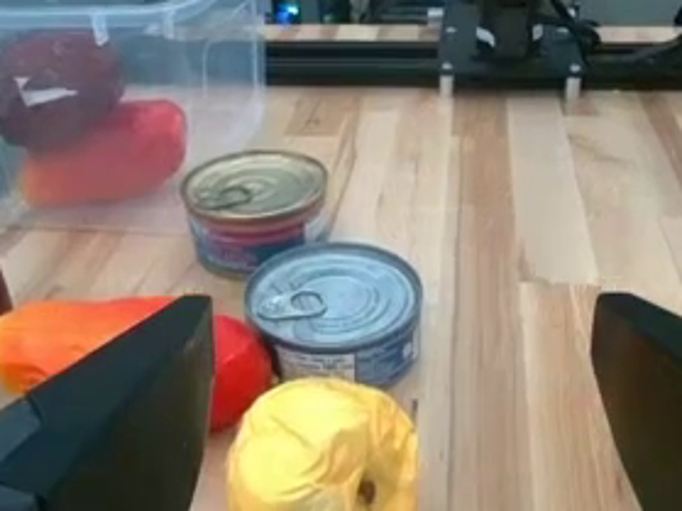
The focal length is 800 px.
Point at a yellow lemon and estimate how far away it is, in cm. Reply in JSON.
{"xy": [323, 460], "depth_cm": 25.4}
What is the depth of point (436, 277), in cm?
44.6
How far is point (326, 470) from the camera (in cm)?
25.4
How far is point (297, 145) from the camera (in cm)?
60.8
